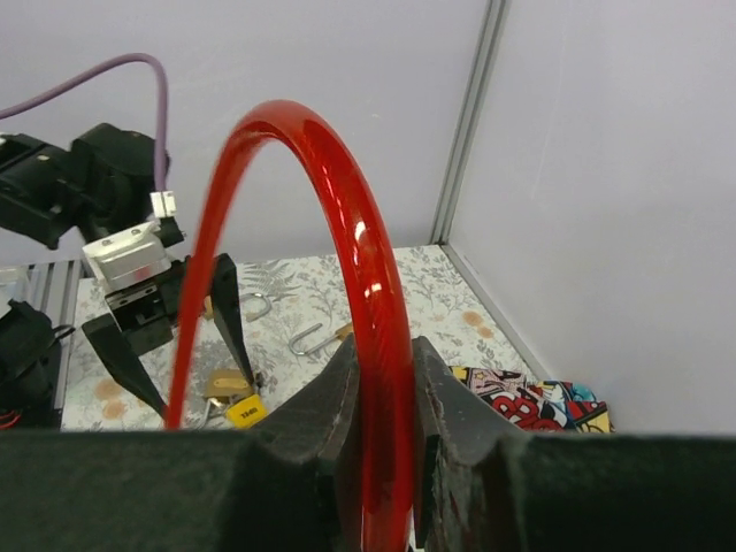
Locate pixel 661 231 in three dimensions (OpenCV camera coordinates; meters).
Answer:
(0.375, -0.057, 0.613)

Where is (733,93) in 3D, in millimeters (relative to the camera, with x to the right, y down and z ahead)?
(394, -197, 513)

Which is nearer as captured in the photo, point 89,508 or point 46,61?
point 89,508

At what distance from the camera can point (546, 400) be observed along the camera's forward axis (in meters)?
0.71

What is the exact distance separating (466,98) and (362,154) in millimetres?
228

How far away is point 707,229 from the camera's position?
557mm

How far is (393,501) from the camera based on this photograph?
0.11 m

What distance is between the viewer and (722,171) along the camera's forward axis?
0.53 metres

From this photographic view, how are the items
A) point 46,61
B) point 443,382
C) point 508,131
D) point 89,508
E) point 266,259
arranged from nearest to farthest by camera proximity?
point 89,508
point 443,382
point 46,61
point 508,131
point 266,259

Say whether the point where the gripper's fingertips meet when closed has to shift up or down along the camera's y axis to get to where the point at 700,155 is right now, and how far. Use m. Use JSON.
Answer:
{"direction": "up", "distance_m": 0.160}

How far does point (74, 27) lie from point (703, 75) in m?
0.81

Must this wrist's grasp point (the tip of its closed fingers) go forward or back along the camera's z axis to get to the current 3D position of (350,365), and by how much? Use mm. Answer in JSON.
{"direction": "back", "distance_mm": 36}

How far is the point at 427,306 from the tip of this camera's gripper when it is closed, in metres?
0.80

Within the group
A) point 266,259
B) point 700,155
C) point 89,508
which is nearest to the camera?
point 89,508

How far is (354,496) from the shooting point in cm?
8.9

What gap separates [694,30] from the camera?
0.55m

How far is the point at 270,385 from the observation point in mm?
754

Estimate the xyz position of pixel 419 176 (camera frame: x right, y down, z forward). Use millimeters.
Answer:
(109, -209, 1044)

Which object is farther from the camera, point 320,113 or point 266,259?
point 266,259

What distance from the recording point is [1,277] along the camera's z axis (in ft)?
2.83

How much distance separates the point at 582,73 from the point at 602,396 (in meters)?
0.48

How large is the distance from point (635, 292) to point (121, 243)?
2.049 ft

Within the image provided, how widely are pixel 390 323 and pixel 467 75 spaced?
92.8 cm

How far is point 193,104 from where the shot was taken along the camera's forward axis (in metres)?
0.81

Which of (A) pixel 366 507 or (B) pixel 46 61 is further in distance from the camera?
(B) pixel 46 61

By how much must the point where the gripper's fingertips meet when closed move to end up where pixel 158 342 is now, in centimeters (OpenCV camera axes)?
(-19.1, 3.8, 29.6)

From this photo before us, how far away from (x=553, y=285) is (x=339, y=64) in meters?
0.52
